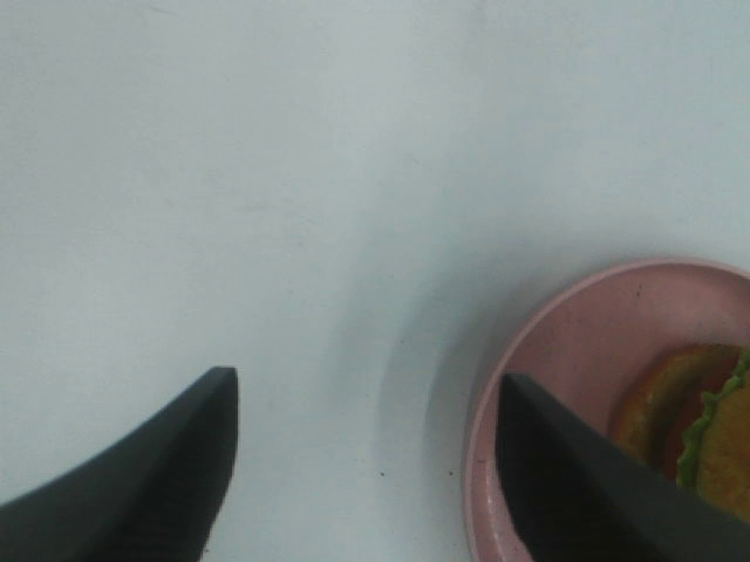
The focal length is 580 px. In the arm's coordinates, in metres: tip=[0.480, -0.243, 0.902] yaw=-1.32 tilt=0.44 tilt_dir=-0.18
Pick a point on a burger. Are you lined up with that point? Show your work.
Burger: at (703, 426)
Where the gripper would land: (302, 339)
Error right in the picture ≈ 0.145 m
Error up in the picture ≈ -0.027 m
Picture right, in the arm's axes = (cos(yaw), sin(yaw)) = (cos(-1.32), sin(-1.32)) = (0.248, -0.969)
Picture up, in the arm's axes = (-sin(yaw), cos(yaw)) = (0.969, 0.248)
Move = error right · picture right + error up · picture up = 0.145 · (0.248, -0.969) + (-0.027) · (0.969, 0.248) = (0.010, -0.147) m
Target = tip + move = (0.480, -0.243) + (0.010, -0.147) = (0.490, -0.390) m
Distance to move = √(0.010² + (-0.147)²) = 0.147 m
Lined up (within 0.02 m)? 0.147 ≥ 0.02, so no
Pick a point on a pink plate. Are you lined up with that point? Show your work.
Pink plate: at (563, 340)
Where the gripper would land: (302, 339)
Error right in the picture ≈ 0.110 m
Error up in the picture ≈ 0.002 m
Picture right, in the arm's axes = (cos(yaw), sin(yaw)) = (cos(-1.32), sin(-1.32)) = (0.248, -0.969)
Picture up, in the arm's axes = (-sin(yaw), cos(yaw)) = (0.969, 0.248)
Move = error right · picture right + error up · picture up = 0.110 · (0.248, -0.969) + 0.002 · (0.969, 0.248) = (0.029, -0.106) m
Target = tip + move = (0.480, -0.243) + (0.029, -0.106) = (0.509, -0.349) m
Distance to move = √(0.029² + (-0.106)²) = 0.110 m
Lined up (within 0.02 m)? 0.110 ≥ 0.02, so no
